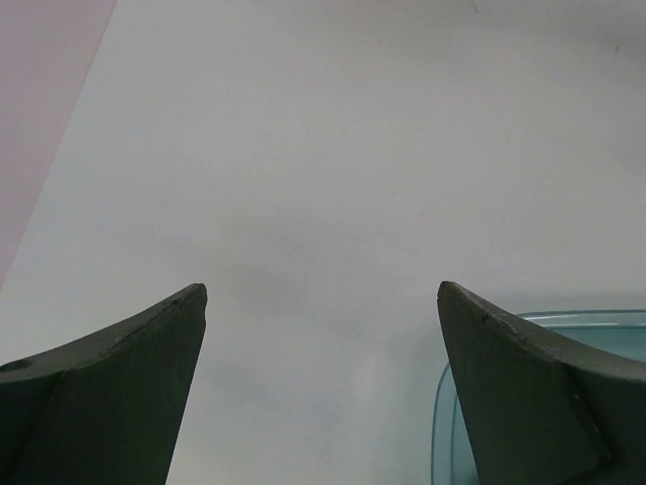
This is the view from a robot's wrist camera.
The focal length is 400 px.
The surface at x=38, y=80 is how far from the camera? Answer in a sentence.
That's 15.8 inches.
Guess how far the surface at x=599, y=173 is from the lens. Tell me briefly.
Approximately 14.1 inches.
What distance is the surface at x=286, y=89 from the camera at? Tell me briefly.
Roughly 16.3 inches.
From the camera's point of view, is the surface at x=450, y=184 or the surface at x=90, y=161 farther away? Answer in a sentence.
The surface at x=90, y=161 is further.
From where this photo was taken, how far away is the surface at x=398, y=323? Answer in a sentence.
It's 14.5 inches away.
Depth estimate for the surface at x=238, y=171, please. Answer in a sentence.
The surface at x=238, y=171 sits about 16.2 inches away.
